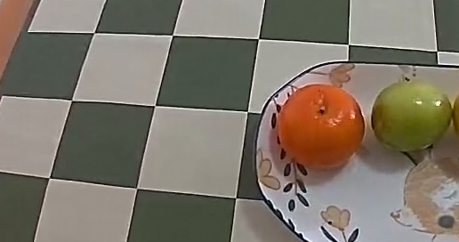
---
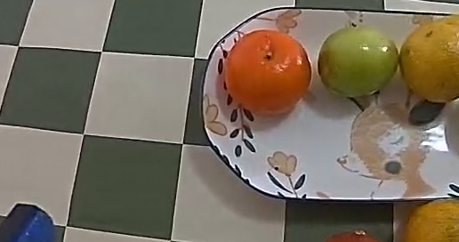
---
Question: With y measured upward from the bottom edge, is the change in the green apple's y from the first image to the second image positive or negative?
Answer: positive

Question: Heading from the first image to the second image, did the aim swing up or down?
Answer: down

